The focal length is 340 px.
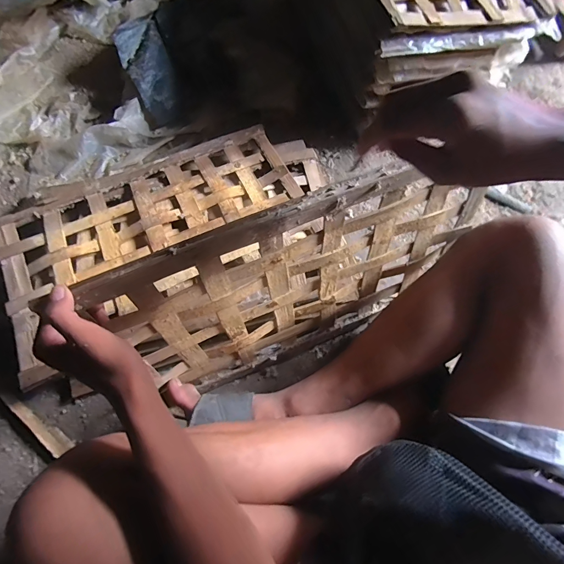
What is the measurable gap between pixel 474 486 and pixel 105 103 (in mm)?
1050

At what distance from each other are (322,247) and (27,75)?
939 mm

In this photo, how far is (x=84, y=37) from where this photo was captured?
0.918 metres

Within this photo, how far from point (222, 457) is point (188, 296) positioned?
0.175 meters

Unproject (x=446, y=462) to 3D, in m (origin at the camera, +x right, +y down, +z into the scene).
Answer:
(0.169, 0.185, 0.352)

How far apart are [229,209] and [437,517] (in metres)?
0.527

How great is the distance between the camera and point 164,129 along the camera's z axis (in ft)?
2.616

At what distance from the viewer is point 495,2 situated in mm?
628

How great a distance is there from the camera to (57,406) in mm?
558

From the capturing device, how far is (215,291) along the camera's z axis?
1.277 feet

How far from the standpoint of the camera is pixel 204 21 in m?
0.876

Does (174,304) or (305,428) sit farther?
(305,428)

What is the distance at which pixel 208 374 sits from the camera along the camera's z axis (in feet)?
1.758

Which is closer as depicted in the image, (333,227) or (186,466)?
(186,466)

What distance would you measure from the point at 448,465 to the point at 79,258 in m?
0.624

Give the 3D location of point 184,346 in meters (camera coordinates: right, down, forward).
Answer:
(-0.128, 0.084, 0.451)

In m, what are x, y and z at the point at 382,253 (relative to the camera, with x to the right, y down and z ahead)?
(0.143, -0.040, 0.486)

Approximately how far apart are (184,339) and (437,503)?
328 millimetres

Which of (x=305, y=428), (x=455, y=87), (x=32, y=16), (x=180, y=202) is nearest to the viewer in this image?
(x=455, y=87)

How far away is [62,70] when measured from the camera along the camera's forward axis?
0.883 metres

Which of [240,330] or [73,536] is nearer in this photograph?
[73,536]

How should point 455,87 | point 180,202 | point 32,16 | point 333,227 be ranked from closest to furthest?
point 455,87, point 333,227, point 180,202, point 32,16

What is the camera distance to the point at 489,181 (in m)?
0.263
